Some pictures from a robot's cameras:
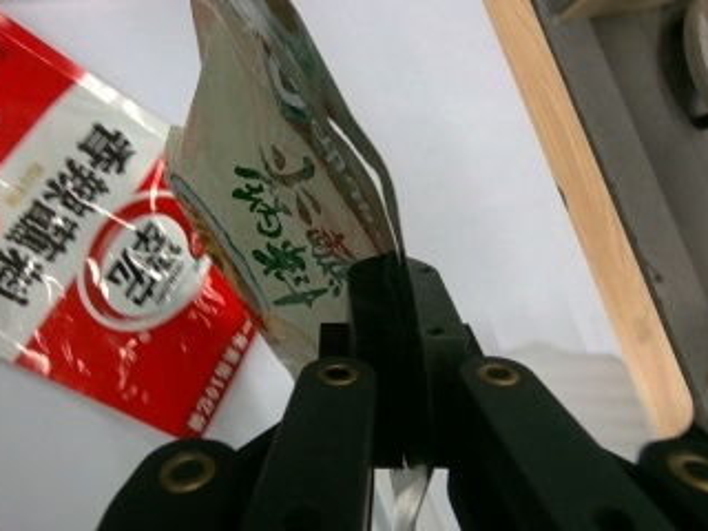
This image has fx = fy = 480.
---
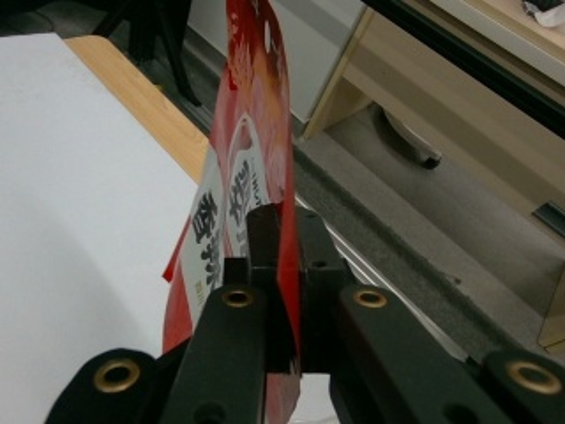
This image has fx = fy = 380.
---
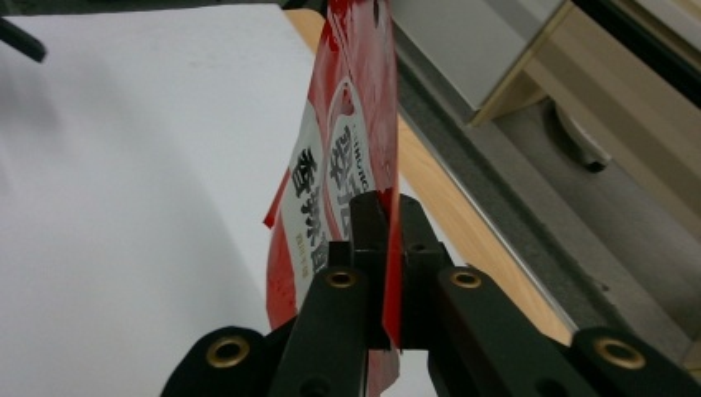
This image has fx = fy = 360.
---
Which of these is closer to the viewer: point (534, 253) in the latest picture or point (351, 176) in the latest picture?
point (351, 176) in the latest picture
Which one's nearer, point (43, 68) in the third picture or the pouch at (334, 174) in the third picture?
pouch at (334, 174) in the third picture
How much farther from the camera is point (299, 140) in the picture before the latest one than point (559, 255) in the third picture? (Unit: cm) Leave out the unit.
32.0
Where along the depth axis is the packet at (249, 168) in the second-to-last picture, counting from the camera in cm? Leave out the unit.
12.6
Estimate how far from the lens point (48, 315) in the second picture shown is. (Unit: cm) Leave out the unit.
32.6
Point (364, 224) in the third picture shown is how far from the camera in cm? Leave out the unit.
9.3
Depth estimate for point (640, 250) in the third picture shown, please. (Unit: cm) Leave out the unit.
145.0
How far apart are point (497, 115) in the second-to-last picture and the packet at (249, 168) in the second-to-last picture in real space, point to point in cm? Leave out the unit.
126.3
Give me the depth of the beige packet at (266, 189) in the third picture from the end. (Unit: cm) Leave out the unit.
14.1
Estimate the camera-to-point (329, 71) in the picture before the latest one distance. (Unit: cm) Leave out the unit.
143.7
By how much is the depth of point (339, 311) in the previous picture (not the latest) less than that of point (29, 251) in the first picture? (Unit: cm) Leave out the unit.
17.3
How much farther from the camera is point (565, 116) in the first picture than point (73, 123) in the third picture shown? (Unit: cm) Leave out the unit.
8.1
